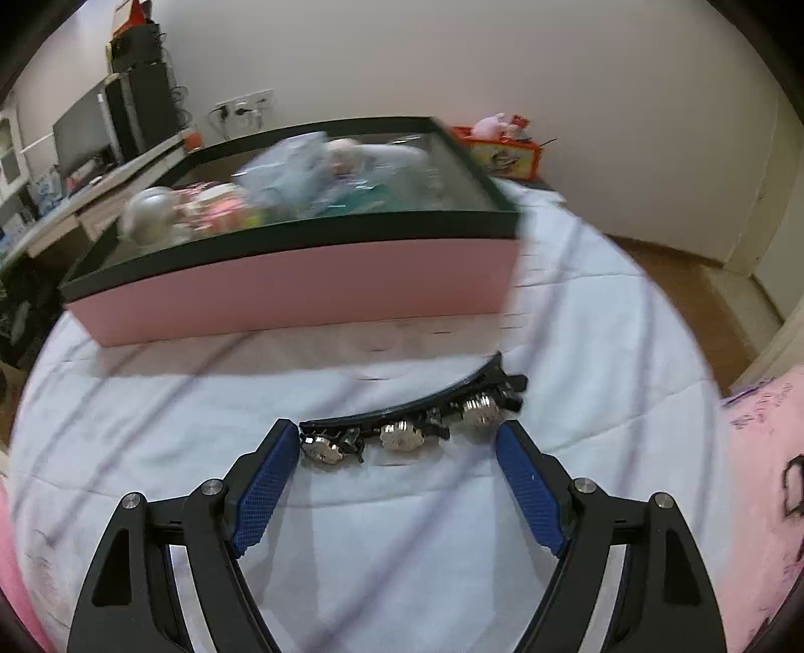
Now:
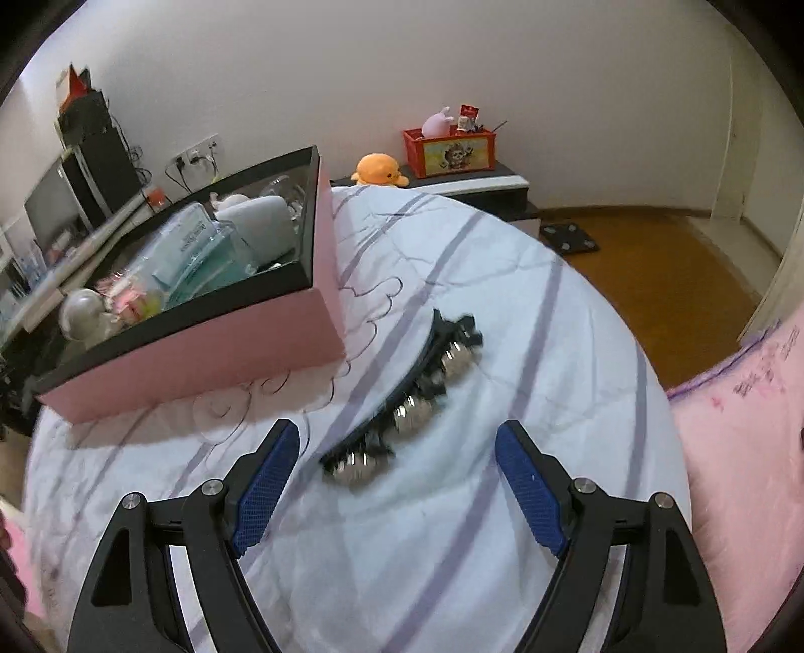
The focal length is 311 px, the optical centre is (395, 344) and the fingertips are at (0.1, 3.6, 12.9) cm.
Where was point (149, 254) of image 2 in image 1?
[275, 161]
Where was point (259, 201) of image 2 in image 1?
[397, 148]
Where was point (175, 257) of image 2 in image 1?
[300, 173]
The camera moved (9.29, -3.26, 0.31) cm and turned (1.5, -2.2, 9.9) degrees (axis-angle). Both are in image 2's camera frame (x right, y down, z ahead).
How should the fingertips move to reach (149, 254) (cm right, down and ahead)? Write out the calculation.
In image 1: (275, 161)
Lens distortion: too large to triangulate
Estimated depth ≈ 17.0 cm
Right of the camera ≈ -18.3 cm
Down from the camera ≈ -6.7 cm
Offset = (right, down, depth) - fingertips = (-18.3, -6.7, 17.0) - (0.1, 3.6, 12.9) = (-18.4, -10.3, 4.1) cm
Would the fingertips close on that exact spot? no
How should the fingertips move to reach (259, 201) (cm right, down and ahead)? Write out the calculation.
In image 1: (397, 148)
Lens distortion: too large to triangulate
Estimated depth ≈ 19.9 cm
Right of the camera ≈ -10.3 cm
Down from the camera ≈ -10.7 cm
Offset = (right, down, depth) - fingertips = (-10.3, -10.7, 19.9) - (0.1, 3.6, 12.9) = (-10.4, -14.3, 7.0) cm
Would the fingertips close on that exact spot? no
